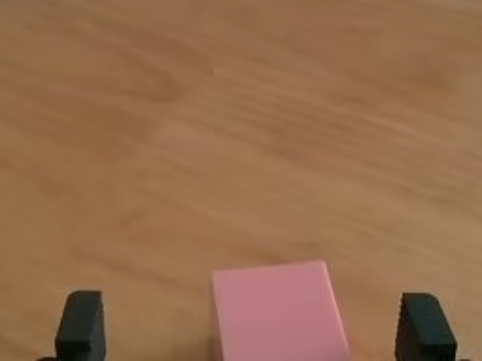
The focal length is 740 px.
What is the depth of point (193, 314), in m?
0.218
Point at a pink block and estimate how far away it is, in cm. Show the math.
Pixel: (282, 360)
Opposite edges: (217, 354), (346, 340)
Size in pixels = sqrt((346 - 217)**2 + (354 - 340)**2) = 130 px
Real size ~ 3.1 cm
Depth = focal length * real size / size in pixels = 740 * 3.1 / 130 = 17.6 cm
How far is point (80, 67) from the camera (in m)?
0.307
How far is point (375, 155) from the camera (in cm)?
26.7
